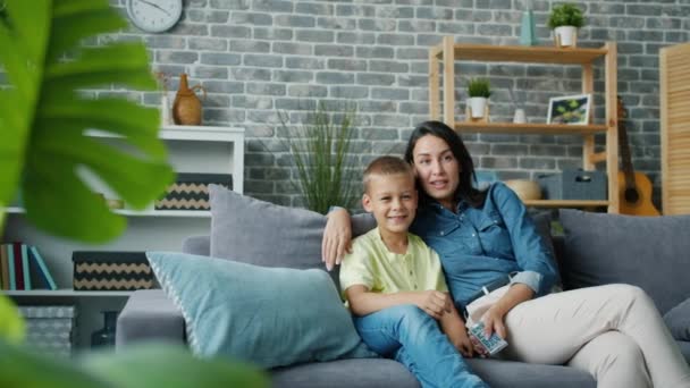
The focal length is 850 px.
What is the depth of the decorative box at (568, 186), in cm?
453.1
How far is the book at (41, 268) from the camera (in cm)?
412.5
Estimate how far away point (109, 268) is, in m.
4.090
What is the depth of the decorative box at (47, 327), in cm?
398.8
